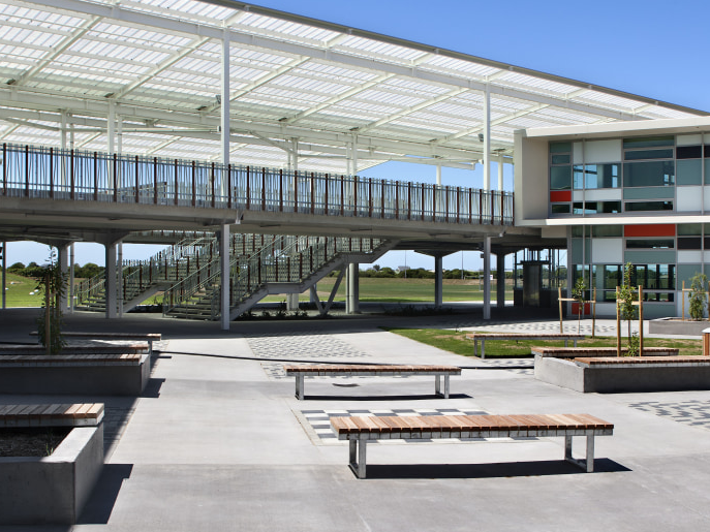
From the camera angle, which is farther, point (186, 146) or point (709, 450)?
point (186, 146)

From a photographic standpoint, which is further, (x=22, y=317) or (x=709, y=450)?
(x=22, y=317)

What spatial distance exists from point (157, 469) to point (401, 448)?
2.78 meters

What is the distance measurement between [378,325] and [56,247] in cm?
1858

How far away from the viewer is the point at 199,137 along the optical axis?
131ft

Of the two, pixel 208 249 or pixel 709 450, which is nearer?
pixel 709 450

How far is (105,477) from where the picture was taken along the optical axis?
7748 mm

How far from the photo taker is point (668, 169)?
32.6m

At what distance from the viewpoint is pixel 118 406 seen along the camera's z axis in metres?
11.6

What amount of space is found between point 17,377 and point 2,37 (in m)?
15.8

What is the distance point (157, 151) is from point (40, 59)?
1680 cm

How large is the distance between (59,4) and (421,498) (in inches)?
749

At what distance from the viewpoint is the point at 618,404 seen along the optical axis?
41.0 feet

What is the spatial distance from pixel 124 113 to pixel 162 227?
672cm

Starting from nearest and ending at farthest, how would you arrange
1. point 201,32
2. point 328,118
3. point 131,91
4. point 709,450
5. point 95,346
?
point 709,450
point 95,346
point 201,32
point 131,91
point 328,118

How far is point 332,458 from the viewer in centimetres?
883

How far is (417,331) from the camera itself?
25.8 metres

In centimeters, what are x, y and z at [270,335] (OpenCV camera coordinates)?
(-248, 202, 2463)

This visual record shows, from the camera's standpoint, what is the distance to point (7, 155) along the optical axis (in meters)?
22.8

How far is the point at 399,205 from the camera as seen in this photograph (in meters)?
30.4

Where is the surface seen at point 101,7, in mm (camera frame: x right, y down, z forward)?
(-6903, -7068, 22691)

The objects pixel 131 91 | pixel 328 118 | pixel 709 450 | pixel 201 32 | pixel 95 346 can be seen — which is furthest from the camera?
pixel 328 118

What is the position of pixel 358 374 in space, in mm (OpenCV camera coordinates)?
(57, 1730, 13384)
